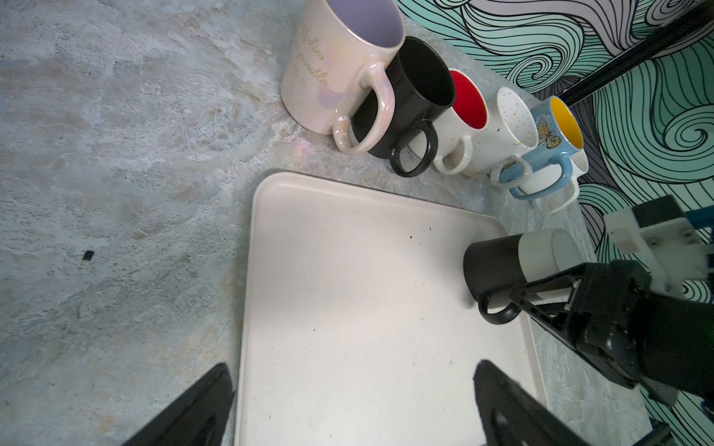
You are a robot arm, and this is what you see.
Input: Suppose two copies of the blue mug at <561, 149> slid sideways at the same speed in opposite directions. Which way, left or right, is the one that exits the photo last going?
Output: Left.
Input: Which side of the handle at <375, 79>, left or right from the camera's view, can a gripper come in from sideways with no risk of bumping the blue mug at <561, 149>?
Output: Left.
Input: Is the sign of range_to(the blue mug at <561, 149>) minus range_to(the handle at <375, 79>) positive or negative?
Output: Positive.
